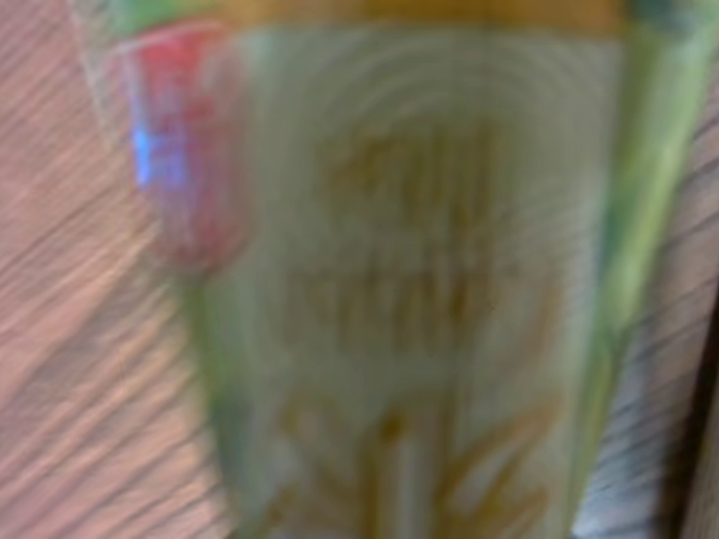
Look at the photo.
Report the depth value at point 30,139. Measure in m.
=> The depth of point 30,139 is 0.143 m.
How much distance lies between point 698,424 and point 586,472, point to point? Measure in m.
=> Taking depth into account, point 698,424 and point 586,472 are 0.030 m apart.
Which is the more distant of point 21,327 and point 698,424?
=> Given point 21,327 and point 698,424, the farther one from the lens is point 21,327.
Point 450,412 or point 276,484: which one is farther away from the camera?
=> Of the two, point 450,412 and point 276,484, the farther is point 276,484.
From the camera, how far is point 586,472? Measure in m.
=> Looking through the camera, point 586,472 is about 0.123 m away.
